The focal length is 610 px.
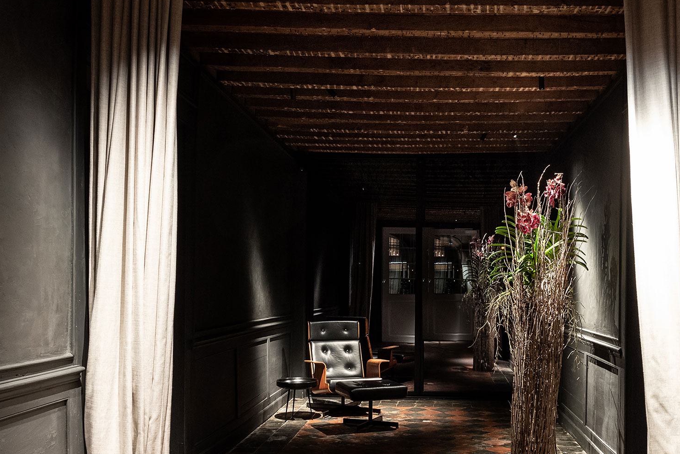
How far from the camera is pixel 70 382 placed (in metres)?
3.03

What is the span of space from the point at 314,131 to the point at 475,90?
2.20 m

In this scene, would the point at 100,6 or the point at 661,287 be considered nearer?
the point at 661,287

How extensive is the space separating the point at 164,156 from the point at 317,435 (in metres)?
3.49

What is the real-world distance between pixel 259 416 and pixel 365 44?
380 centimetres

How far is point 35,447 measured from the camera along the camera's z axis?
2.77m

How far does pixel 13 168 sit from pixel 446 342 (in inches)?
452

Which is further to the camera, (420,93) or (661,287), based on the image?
(420,93)

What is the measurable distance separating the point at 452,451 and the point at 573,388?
1.52 m

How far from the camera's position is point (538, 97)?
207 inches

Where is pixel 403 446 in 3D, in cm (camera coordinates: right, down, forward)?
(57, 195, 523)

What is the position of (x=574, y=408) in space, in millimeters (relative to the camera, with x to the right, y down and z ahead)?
(2276, 1749, 5602)

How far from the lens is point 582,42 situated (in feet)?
13.6

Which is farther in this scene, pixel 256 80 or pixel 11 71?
pixel 256 80

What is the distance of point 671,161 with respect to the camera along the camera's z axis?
8.69 ft

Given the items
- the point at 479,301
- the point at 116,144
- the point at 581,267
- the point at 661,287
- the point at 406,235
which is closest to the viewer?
the point at 661,287

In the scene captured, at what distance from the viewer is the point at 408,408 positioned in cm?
704

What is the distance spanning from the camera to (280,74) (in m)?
5.05

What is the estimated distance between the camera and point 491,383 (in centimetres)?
844

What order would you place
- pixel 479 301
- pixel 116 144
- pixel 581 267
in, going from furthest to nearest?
1. pixel 479 301
2. pixel 581 267
3. pixel 116 144

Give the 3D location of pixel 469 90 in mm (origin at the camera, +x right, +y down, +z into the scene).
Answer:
(1091, -1120, 5158)

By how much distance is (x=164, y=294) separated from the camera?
10.4 ft

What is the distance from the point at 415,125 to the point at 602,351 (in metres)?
2.91
